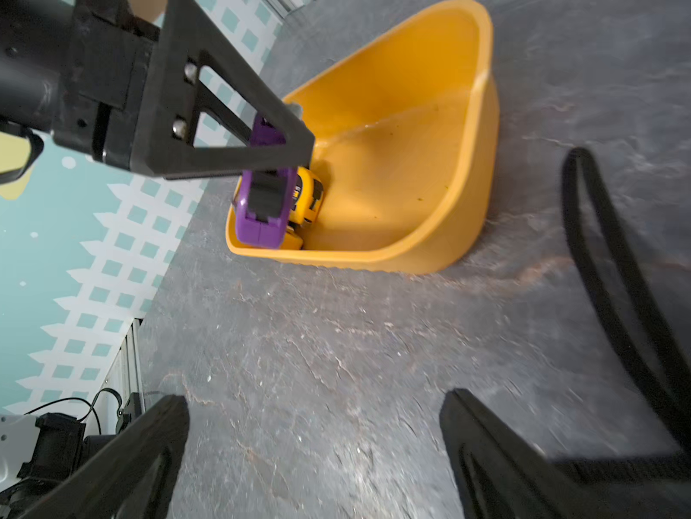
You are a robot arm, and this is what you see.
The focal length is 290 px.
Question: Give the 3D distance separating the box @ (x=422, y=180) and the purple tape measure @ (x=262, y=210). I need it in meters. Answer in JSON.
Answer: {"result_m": 0.135}

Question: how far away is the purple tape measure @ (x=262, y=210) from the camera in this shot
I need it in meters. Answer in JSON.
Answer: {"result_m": 0.165}

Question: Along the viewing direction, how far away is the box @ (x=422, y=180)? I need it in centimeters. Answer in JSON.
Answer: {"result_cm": 23.7}

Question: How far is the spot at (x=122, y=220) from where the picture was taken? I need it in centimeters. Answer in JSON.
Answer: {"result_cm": 54.8}

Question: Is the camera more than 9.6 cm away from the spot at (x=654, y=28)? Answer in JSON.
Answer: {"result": true}

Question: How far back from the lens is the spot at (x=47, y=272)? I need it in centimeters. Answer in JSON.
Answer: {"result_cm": 49.7}

